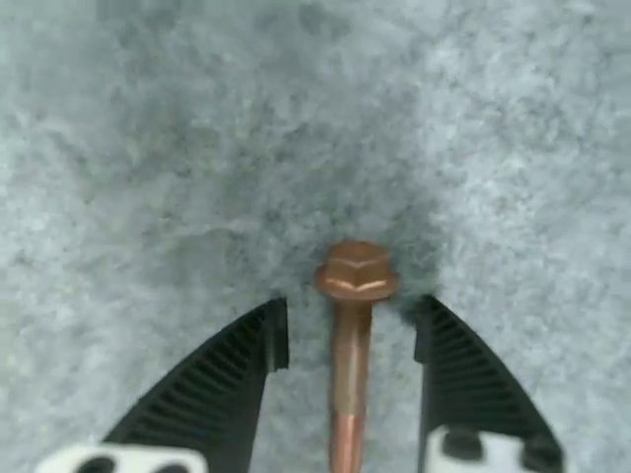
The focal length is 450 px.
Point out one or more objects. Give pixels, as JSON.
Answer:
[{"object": "copper bolt", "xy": [354, 326]}]

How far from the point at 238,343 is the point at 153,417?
26mm

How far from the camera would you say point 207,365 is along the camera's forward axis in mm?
102

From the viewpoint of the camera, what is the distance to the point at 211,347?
0.347 ft

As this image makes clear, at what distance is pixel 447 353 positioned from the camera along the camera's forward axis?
0.312ft

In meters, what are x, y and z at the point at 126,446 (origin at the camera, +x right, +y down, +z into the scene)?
(-0.033, 0.039, 0.083)

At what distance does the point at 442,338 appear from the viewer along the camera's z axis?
3.94 inches

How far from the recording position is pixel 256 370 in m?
0.111

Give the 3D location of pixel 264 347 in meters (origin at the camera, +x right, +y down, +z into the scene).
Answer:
(-0.011, 0.030, 0.117)

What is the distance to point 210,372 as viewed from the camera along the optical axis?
3.96 inches

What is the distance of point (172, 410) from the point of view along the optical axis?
0.302 ft

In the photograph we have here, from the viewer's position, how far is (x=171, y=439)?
89 mm

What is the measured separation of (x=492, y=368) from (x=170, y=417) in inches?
2.55

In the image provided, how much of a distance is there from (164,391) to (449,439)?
5.7 centimetres
